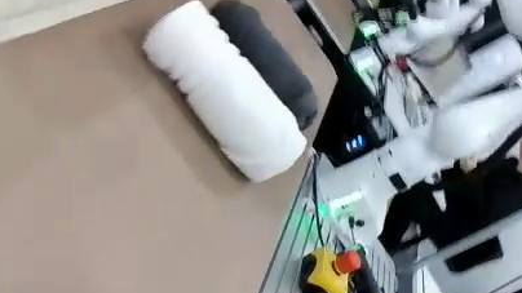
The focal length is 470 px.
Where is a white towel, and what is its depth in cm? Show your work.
Position in the image: (239, 110)
Endpoints: (164, 16), (286, 168)
Size in the image = sqrt((286 - 164)^2 + (168 - 16)^2) = 195 px
Actual size ≈ 20.8 cm
Distance from the camera = focal length * actual size / size in the image = 470 * 20.8 / 195 = 50.1 cm
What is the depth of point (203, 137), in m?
0.506
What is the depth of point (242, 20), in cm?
60.3
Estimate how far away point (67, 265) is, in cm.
29.0
